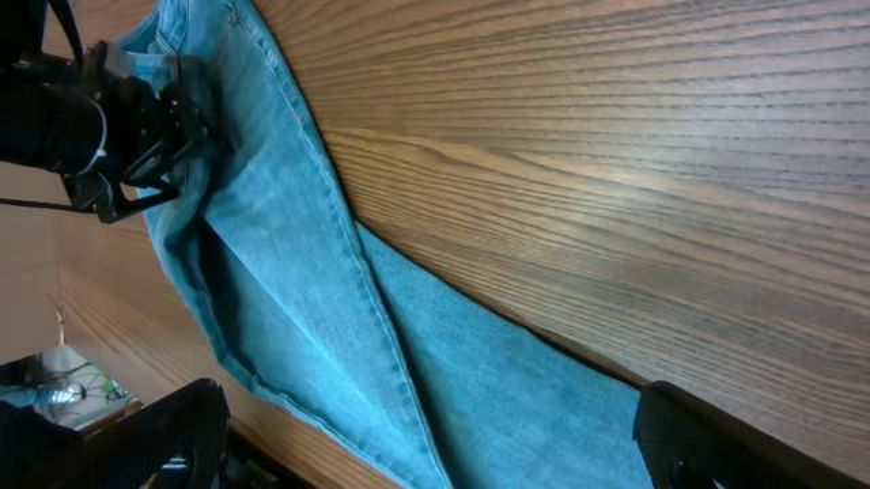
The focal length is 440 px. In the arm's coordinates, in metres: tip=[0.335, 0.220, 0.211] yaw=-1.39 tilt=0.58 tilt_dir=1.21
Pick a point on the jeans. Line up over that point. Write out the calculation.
Jeans: pixel (345, 334)
Spot straight below the gripper: (601, 256)
Offset right in the picture ≈ -0.207 m
Offset up in the picture ≈ -0.089 m
Picture right, in the arm's axes = (cos(yaw), sin(yaw)) = (cos(-1.39), sin(-1.39)) = (0.180, -0.984)
Picture up, in the arm's axes = (-sin(yaw), cos(yaw)) = (0.984, 0.180)
Move = offset right * picture right + offset up * picture up = -0.207 * (0.180, -0.984) + (-0.089) * (0.984, 0.180) = (-0.125, 0.188) m
New position = tip + move = (0.335, 0.220) + (-0.125, 0.188) = (0.210, 0.408) m
Distance to move = sqrt((-0.125)^2 + 0.188^2) = 0.226 m
Lined up already (within 0.02 m)? 0.226 >= 0.02, so no
